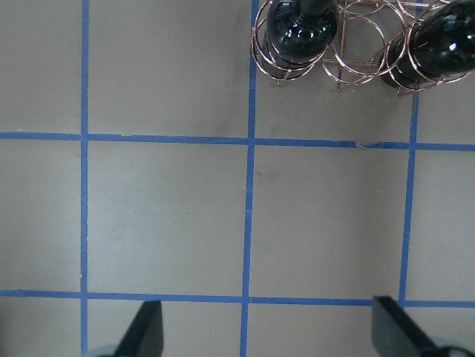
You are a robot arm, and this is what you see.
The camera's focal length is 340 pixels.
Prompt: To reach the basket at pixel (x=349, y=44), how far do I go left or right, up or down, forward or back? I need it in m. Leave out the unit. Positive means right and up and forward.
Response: (0.144, 0.218, 0.351)

